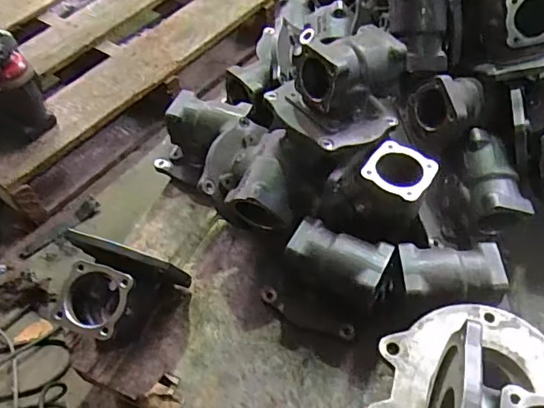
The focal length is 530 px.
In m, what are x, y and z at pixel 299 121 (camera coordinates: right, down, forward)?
(0.036, -0.109, 0.699)

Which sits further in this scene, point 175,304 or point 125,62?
point 125,62

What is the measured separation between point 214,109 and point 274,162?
0.165 meters

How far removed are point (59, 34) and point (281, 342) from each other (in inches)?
36.85

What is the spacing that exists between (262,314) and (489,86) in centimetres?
44.5

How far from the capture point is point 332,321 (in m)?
0.710

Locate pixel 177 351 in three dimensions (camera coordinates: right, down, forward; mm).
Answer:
(-124, 195, 703)

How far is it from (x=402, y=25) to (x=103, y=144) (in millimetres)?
684

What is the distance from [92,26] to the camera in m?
1.240

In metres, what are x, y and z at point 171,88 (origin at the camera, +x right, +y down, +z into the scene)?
(-0.212, -0.245, 1.128)

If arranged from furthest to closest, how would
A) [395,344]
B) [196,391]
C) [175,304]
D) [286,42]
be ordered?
[286,42], [175,304], [196,391], [395,344]

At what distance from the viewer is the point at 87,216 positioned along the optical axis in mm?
1046

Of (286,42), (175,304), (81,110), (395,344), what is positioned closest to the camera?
(395,344)

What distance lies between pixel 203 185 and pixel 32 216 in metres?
0.438

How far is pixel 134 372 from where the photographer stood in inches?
27.02

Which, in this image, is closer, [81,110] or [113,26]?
[81,110]

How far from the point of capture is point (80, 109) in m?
1.044

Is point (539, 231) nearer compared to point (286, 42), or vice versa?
point (539, 231)

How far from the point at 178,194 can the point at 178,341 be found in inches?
9.92

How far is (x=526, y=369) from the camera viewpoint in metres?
0.519

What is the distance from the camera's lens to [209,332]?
28.36 inches

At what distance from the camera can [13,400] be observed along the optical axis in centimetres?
81.2

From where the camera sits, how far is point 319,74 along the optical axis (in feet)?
2.266
